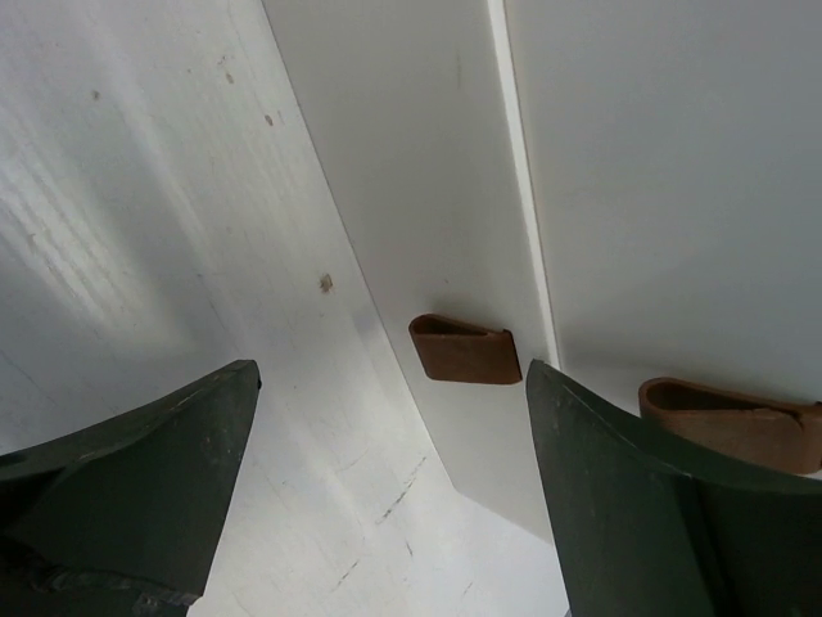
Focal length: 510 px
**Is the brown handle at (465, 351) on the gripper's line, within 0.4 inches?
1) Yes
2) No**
2)

